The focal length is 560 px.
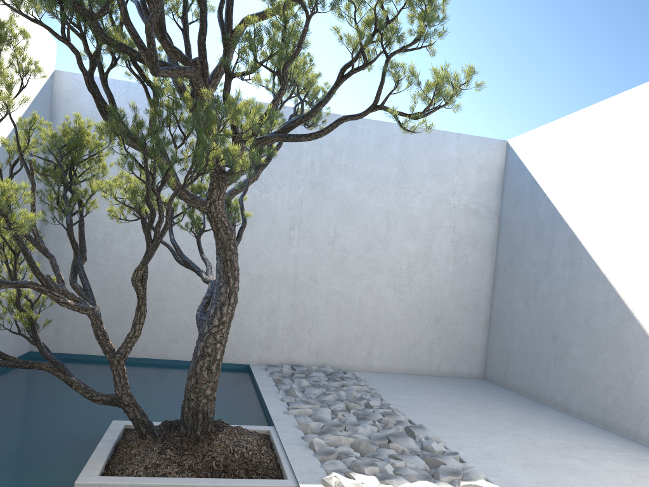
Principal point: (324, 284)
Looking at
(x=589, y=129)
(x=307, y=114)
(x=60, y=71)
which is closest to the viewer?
(x=307, y=114)

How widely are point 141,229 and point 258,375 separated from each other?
74.6 inches

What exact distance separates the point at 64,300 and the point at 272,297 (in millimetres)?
3426

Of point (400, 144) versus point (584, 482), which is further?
point (400, 144)

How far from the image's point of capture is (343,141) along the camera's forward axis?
19.9ft

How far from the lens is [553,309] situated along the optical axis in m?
5.30

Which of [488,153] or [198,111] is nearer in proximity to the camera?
[198,111]

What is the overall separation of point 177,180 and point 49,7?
0.97 meters

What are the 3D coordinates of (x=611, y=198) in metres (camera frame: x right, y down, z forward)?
(2.39, -0.72, 4.67)

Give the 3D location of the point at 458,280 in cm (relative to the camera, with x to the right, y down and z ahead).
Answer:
(153, -4, 638)

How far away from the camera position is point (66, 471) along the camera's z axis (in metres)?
2.69

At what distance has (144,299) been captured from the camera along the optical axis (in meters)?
2.77

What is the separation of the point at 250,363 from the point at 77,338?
5.72 feet

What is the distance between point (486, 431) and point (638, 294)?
1596 millimetres

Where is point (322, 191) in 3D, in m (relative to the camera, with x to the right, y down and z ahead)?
(-0.02, -1.00, 6.03)

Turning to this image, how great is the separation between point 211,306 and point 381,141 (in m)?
3.82

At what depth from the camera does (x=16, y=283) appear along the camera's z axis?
7.87 ft

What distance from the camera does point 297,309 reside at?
6010mm

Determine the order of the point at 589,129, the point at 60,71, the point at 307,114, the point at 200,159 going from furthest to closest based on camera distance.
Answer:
the point at 60,71, the point at 589,129, the point at 307,114, the point at 200,159

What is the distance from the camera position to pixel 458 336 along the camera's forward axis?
6.40m

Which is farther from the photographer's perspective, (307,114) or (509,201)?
(509,201)

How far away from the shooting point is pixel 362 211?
612 cm

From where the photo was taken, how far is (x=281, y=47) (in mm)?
2070
